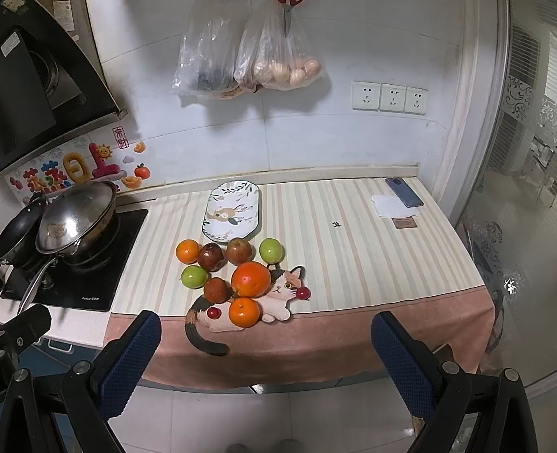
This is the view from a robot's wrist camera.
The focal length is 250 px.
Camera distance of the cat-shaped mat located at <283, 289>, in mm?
About 554 mm
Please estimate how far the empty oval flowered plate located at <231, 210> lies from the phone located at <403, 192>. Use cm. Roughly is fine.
About 56 cm
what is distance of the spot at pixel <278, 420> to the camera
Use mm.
About 908 mm
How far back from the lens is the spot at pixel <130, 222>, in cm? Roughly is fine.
About 76 cm
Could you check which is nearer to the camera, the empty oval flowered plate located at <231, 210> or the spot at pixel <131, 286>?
The spot at pixel <131, 286>
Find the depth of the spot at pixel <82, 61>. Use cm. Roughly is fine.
About 37 cm
